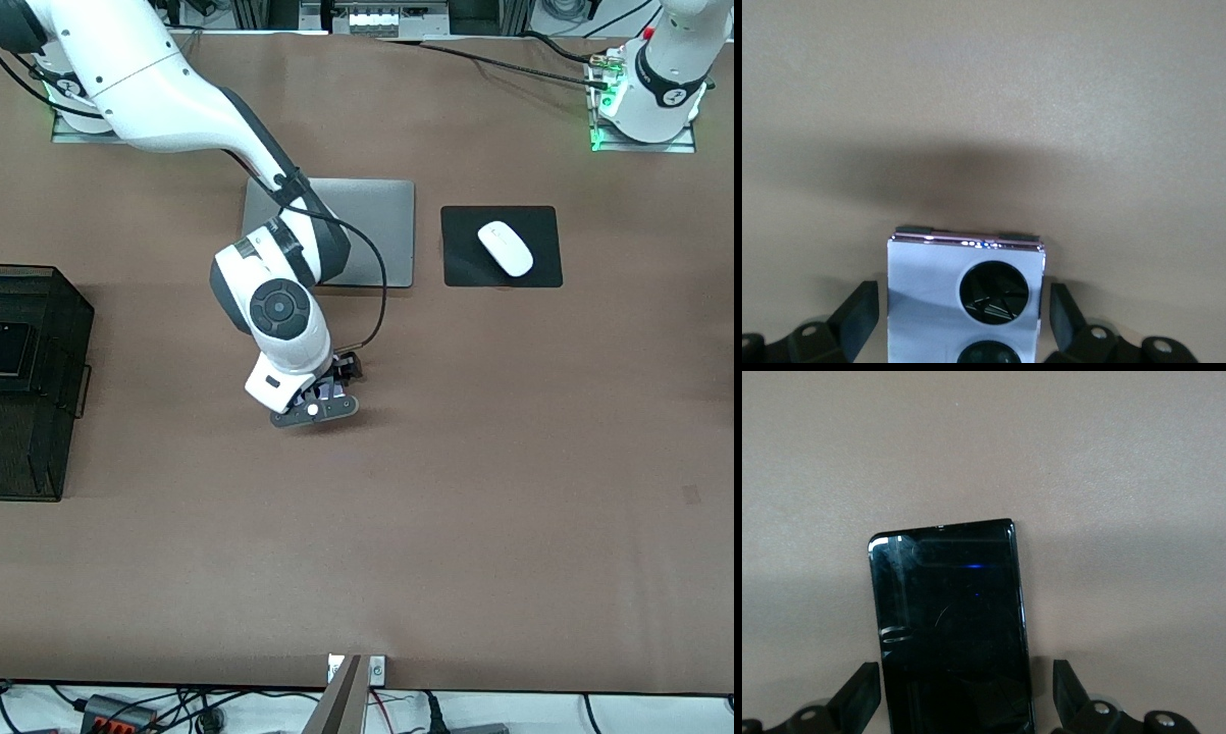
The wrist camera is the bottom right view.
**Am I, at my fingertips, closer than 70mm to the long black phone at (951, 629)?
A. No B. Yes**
B

